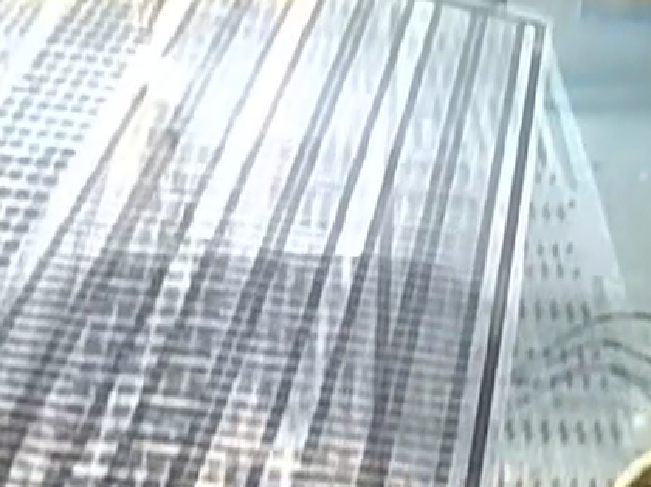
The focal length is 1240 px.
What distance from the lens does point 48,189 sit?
0.511 metres

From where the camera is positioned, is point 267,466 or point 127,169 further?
point 127,169

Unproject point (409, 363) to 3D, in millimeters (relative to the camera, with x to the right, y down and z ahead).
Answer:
(30, 42, 443)

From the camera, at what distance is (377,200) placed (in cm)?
51.1

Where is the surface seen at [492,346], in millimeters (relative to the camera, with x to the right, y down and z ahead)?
(60, 37, 448)

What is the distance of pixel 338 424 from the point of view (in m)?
0.421

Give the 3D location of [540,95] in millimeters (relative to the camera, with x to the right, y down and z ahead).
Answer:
(103, -71, 583)

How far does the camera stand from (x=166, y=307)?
1.516 ft

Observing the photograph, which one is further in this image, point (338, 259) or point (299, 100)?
point (299, 100)

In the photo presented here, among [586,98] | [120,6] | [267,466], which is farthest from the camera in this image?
[586,98]

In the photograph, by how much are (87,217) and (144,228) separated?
0.078 ft

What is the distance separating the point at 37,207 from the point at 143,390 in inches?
4.25

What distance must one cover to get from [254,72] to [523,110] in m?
0.126

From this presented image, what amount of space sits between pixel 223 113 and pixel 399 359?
15.9 centimetres

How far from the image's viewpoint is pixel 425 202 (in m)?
0.513

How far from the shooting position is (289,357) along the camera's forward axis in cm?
44.5

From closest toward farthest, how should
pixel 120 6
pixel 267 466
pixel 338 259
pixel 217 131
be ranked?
pixel 267 466 < pixel 338 259 < pixel 217 131 < pixel 120 6

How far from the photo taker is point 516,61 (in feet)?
1.972

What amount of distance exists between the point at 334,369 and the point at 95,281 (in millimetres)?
99

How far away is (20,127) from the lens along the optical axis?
542 millimetres

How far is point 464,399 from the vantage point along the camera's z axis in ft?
1.410
